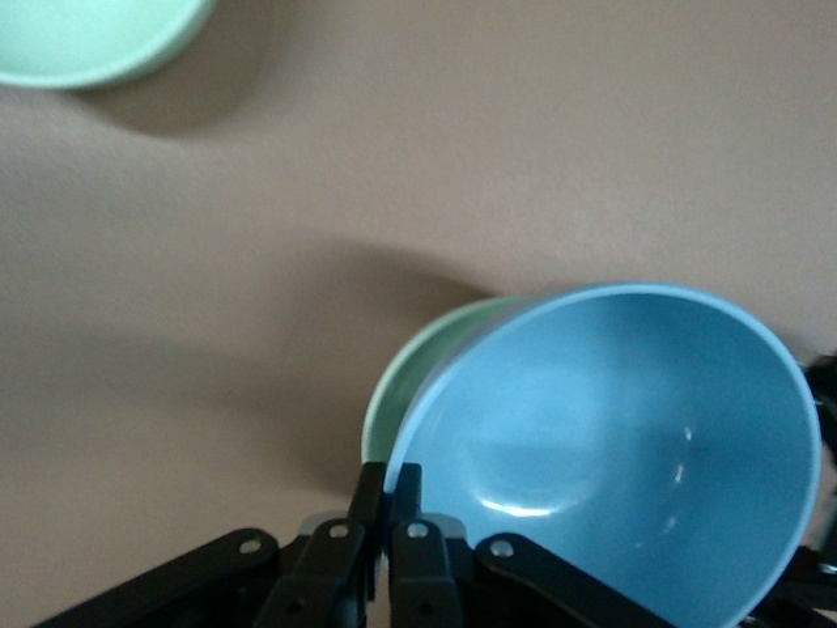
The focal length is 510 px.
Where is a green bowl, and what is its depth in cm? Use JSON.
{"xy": [411, 365], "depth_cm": 22.0}
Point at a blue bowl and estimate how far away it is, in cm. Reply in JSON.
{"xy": [629, 425], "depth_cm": 18.7}
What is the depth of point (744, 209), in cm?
27.6
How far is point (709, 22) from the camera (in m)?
0.253
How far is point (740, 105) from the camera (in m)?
0.264
